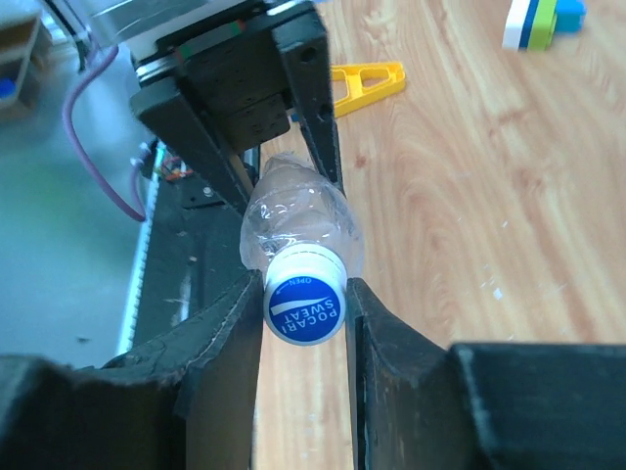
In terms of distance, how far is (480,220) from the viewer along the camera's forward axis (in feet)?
1.27

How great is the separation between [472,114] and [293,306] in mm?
401

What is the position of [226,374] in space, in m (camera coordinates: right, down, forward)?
(-0.017, 0.027, 0.083)

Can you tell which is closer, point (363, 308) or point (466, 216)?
point (363, 308)

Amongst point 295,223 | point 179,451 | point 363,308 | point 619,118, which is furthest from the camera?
point 619,118

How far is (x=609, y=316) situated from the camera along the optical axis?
31.7cm

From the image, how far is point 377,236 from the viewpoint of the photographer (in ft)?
1.32

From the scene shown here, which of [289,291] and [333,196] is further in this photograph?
[333,196]

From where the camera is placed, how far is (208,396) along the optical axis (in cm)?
7.1

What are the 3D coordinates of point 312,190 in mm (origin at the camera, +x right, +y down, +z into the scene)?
(0, -21, 197)

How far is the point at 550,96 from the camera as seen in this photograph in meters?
0.45

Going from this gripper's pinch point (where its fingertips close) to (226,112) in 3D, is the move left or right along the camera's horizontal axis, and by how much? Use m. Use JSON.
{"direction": "left", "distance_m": 0.041}

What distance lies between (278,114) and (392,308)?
0.20m

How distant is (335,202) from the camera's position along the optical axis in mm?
199

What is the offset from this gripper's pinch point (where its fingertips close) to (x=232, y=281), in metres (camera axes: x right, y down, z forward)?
(-0.075, 0.028, 0.262)

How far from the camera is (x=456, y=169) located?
1.389 ft

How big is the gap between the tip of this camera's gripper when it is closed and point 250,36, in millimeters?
105

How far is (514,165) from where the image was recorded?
41.0cm

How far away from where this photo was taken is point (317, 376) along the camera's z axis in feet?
1.13

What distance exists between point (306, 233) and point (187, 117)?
0.07 m

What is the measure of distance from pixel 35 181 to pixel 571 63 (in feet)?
2.25

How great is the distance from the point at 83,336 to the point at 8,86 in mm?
495

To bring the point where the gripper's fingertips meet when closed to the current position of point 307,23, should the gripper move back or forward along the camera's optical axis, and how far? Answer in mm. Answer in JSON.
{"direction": "forward", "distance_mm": 24}

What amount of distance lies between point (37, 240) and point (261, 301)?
0.48m

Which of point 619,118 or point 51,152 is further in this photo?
point 51,152

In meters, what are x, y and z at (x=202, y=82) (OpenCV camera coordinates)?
(-0.049, -0.068, 0.188)

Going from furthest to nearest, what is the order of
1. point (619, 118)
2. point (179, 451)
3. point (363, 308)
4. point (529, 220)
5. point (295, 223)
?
point (619, 118) → point (529, 220) → point (295, 223) → point (363, 308) → point (179, 451)
